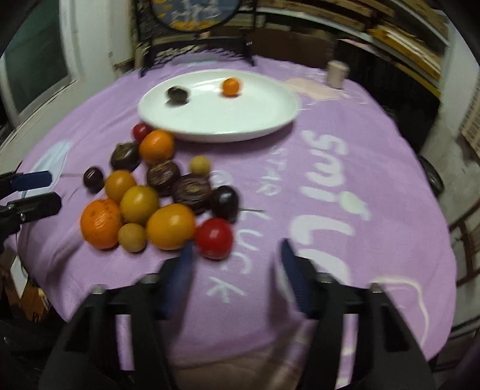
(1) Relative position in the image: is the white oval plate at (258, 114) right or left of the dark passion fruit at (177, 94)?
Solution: Right.
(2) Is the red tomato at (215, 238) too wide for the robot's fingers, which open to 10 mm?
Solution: Yes.
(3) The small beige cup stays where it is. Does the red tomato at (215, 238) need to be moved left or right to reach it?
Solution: Right.
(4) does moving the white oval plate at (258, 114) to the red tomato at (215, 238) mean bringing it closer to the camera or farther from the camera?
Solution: Closer.
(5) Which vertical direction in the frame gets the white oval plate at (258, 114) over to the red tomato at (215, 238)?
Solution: Down.
